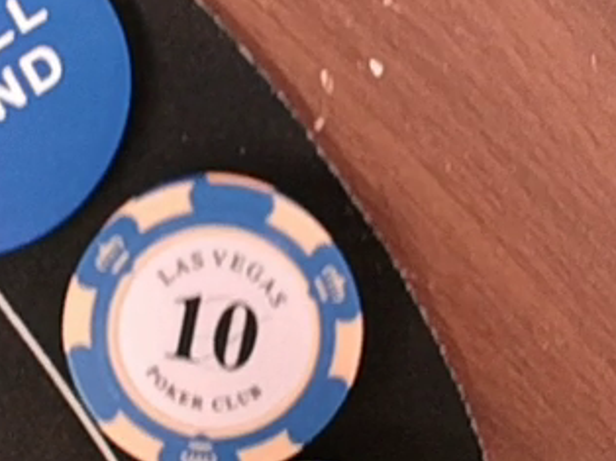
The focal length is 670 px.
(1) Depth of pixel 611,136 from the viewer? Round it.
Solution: 11 cm.
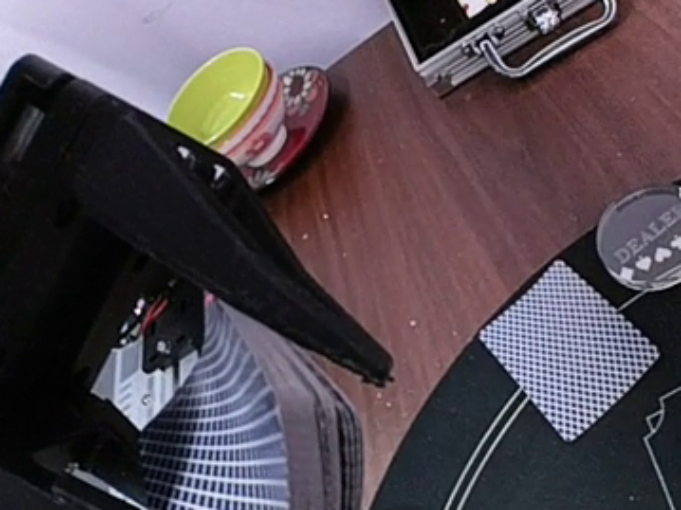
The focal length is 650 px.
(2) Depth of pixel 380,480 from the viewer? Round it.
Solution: 34 cm.
